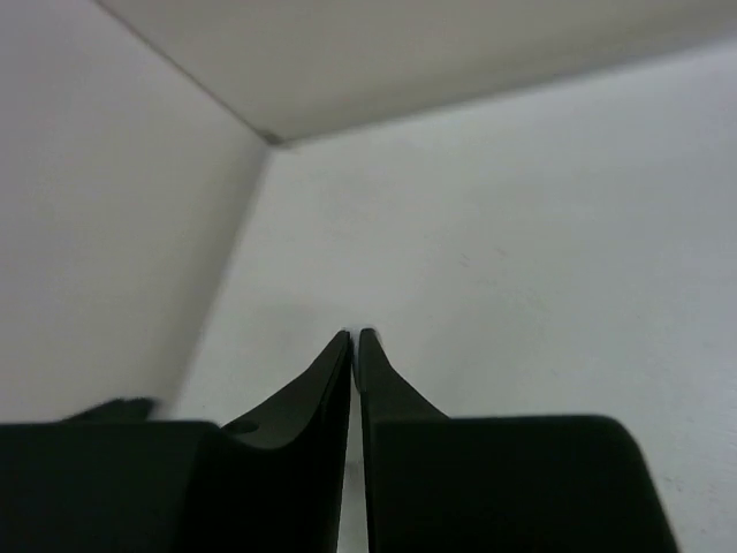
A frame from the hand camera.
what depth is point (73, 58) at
62.2 cm

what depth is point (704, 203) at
35.0 cm

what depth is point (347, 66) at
60.5 cm

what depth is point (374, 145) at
62.0 cm

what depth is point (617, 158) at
40.6 cm

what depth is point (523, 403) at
37.4 cm

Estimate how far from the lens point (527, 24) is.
46.5 cm

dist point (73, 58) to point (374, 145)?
43.8 cm

